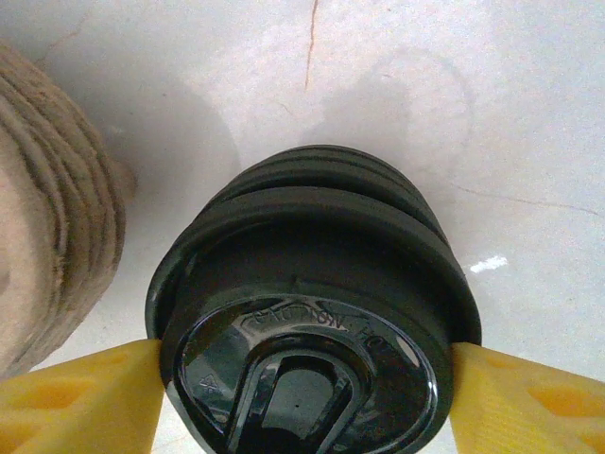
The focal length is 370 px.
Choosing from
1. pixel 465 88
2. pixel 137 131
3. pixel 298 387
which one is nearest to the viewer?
pixel 298 387

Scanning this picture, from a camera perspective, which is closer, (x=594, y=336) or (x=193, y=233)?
(x=193, y=233)

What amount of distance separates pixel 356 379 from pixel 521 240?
0.275ft

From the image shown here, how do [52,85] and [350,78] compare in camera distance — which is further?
[350,78]

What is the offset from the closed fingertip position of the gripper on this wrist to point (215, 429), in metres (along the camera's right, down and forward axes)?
(-0.024, 0.020, 0.003)

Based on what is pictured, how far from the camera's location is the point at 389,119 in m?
0.124

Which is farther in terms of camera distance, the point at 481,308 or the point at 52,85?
the point at 481,308

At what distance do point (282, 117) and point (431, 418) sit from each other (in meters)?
0.101

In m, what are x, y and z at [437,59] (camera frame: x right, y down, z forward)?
(0.043, -0.053, 0.117)

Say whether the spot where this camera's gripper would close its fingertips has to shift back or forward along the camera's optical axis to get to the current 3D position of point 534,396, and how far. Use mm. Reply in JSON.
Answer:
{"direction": "back", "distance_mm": 26}

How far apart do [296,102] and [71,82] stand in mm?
87

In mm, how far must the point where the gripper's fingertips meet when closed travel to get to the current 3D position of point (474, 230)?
76

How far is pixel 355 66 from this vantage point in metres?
0.121

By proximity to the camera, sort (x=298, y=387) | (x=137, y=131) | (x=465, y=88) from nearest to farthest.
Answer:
(x=298, y=387) < (x=465, y=88) < (x=137, y=131)

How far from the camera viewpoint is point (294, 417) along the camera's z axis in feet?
0.294

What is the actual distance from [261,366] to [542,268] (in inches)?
4.16

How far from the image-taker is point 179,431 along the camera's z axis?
17.8 cm

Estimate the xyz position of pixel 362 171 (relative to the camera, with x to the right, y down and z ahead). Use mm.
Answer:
(17, -15, 103)

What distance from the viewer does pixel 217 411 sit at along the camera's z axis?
9.5 centimetres

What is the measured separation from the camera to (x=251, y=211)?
8.4cm

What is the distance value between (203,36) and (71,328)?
0.341 ft

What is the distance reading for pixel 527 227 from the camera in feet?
0.415

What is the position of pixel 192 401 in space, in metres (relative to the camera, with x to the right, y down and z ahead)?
(-0.027, 0.044, 0.093)

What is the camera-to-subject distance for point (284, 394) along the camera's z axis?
0.087 m

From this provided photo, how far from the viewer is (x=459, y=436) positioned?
0.084m

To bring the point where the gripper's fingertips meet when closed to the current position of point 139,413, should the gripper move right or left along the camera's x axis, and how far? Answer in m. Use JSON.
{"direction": "left", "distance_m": 0.035}

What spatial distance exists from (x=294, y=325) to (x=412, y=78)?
88 mm
